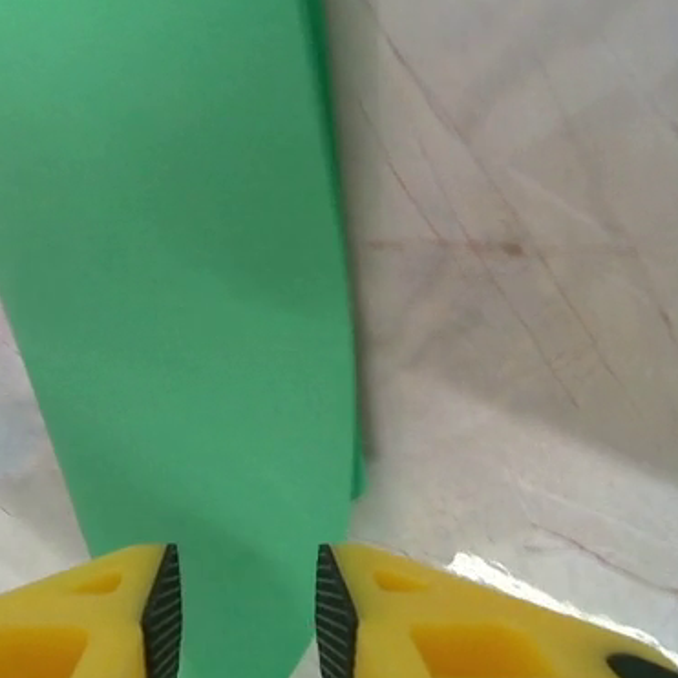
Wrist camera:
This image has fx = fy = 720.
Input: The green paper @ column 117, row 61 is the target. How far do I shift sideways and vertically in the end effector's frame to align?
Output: 2.1 centimetres left, 5.7 centimetres up
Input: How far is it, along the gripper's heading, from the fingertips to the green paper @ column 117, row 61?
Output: roughly 5.6 centimetres
